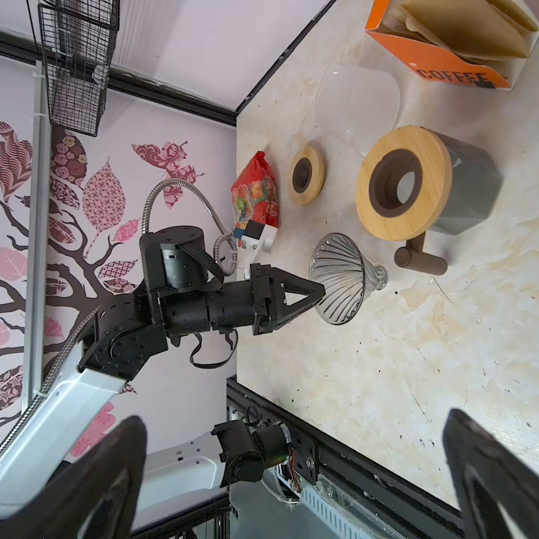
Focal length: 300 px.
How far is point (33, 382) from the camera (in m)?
0.615
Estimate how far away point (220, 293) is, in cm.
38.2
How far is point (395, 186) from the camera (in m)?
0.303
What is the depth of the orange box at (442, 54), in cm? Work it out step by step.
Real size ≈ 16.0 cm
Endpoints: (367, 22), (513, 85)
Size in the image = √((513 - 367)² + (85 - 22)²) = 159 px
Distance from the camera = focal length × real size / size in the image = 300 × 16.0 / 159 = 30.2 cm
